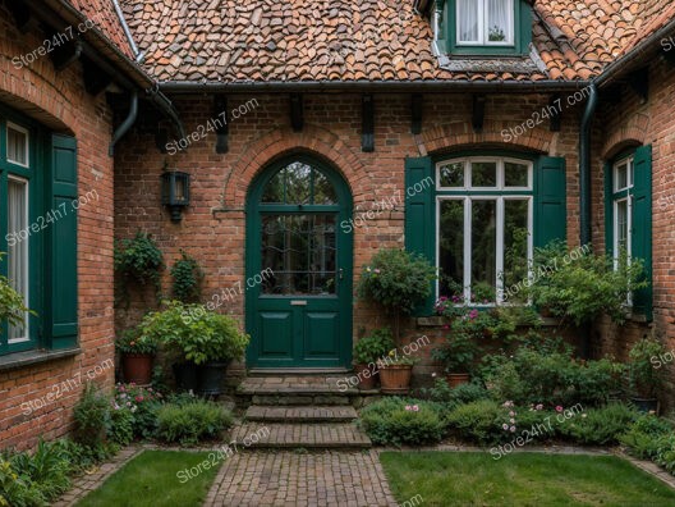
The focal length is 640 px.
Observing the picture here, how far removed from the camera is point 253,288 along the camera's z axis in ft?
30.0

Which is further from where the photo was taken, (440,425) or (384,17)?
(384,17)

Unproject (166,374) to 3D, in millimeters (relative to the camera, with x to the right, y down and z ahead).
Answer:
(-2350, 1664, 8687)

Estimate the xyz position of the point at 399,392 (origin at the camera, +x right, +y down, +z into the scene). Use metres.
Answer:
(0.81, 1.82, 8.47)

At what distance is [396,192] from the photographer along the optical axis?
9.05 meters

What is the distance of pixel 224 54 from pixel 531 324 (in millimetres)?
5677

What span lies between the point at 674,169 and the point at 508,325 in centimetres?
271

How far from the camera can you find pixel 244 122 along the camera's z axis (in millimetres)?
8981

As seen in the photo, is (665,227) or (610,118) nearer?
(665,227)

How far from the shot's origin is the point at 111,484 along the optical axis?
5.63 m

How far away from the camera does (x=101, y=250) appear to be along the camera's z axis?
7544 mm

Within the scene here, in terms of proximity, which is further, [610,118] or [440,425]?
[610,118]

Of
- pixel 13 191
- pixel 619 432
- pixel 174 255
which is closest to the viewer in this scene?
pixel 13 191

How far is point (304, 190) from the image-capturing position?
9.28 metres

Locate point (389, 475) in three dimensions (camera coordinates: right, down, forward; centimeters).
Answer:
(49, 211, 614)

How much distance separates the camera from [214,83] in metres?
8.40

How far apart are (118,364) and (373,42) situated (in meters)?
5.79

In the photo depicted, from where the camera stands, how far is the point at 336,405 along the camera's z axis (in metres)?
8.35

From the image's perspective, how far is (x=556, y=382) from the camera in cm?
793

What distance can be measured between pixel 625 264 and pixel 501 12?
3922 mm

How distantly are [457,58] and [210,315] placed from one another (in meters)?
4.91

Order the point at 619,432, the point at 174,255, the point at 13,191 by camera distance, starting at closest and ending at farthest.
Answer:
the point at 13,191 → the point at 619,432 → the point at 174,255

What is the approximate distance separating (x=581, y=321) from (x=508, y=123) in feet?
9.46
